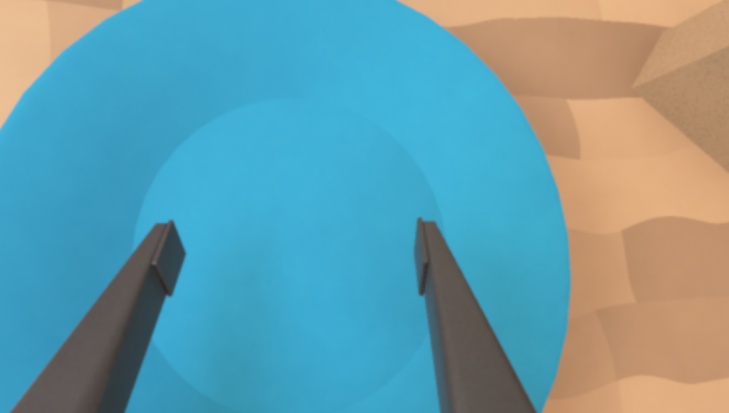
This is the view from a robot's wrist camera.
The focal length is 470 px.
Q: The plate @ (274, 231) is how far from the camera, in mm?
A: 181 mm
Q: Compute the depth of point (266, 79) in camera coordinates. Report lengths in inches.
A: 7.2 in
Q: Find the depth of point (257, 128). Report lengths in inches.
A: 7.2 in
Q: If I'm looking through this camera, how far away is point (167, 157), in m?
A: 0.172 m
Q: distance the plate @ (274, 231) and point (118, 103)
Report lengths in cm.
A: 7.2 cm
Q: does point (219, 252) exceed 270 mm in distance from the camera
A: no
